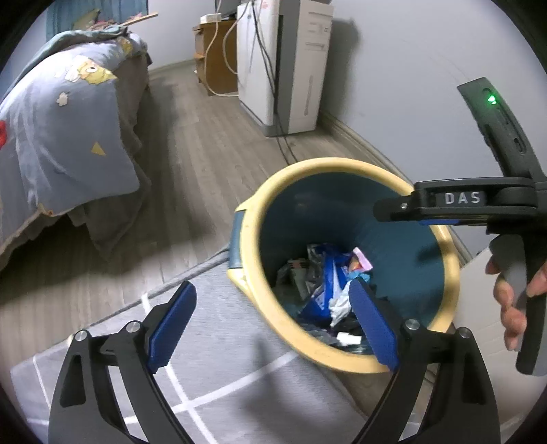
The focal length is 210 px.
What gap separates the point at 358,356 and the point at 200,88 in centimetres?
162.8

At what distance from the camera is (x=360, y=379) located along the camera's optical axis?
12.24 inches

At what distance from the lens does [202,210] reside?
1.781 ft

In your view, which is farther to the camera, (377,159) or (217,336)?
(377,159)

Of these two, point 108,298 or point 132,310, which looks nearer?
point 132,310

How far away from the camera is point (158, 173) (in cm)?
63.1

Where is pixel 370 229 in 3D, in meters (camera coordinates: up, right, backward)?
(-0.007, 0.163, -0.331)

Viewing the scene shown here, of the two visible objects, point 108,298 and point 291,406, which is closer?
point 291,406

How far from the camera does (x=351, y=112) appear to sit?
67.5 cm

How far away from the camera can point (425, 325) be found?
0.508ft

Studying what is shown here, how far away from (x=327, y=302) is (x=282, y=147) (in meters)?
0.592

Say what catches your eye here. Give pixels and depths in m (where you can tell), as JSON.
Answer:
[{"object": "blue patterned quilt", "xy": [58, 130]}, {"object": "wooden cabinet", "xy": [220, 61], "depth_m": 0.920}, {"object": "white appliance", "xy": [291, 68], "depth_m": 0.569}]

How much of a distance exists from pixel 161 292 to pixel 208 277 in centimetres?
5.3

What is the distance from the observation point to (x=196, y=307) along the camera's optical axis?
177 millimetres

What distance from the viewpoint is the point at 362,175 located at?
10.65 inches

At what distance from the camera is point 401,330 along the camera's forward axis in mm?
64

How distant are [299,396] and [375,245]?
27.9cm

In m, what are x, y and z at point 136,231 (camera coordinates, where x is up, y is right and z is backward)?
(-0.015, -0.378, -0.491)
